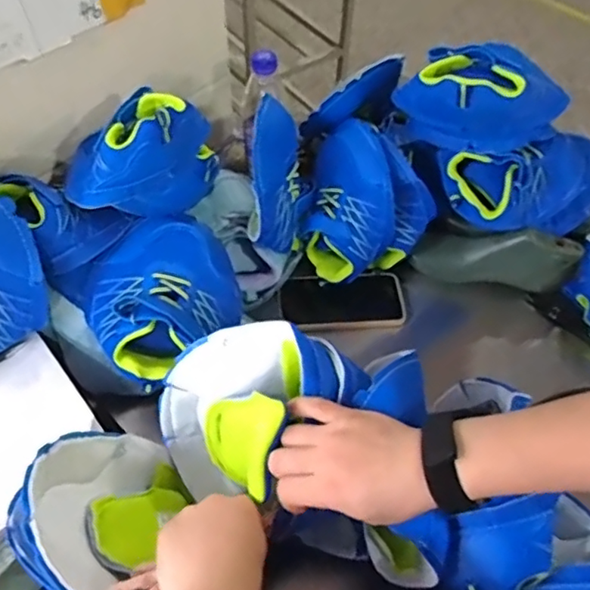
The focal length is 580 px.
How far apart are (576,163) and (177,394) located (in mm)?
560

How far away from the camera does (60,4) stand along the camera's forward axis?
56.9 centimetres

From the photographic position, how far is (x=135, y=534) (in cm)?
45.9

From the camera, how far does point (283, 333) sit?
1.519 feet

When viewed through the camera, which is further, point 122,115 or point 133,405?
point 133,405

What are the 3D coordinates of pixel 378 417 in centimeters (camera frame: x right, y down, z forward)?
(6.1, 8.9, 42.1)

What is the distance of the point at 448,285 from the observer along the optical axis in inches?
30.43

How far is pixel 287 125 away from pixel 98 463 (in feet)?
1.37

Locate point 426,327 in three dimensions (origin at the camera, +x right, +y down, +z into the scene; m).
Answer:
(0.177, 0.043, 0.782)

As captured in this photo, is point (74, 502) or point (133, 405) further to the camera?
point (133, 405)

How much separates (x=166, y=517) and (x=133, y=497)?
37 mm

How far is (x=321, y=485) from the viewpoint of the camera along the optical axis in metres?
0.40

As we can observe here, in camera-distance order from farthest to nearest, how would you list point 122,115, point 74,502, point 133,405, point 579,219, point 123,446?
1. point 579,219
2. point 133,405
3. point 122,115
4. point 123,446
5. point 74,502

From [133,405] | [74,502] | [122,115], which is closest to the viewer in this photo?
[74,502]

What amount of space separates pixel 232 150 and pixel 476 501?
662mm

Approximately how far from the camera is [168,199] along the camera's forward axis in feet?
2.03

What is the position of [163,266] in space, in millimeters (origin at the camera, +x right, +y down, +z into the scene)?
(-140, -30, 619)

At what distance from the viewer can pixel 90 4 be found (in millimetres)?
586

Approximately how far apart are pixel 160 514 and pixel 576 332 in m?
0.55

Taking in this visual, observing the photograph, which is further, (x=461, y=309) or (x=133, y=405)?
(x=461, y=309)

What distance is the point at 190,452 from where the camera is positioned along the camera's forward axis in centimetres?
53.2

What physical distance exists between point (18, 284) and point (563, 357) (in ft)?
2.10

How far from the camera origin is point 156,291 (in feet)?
1.98
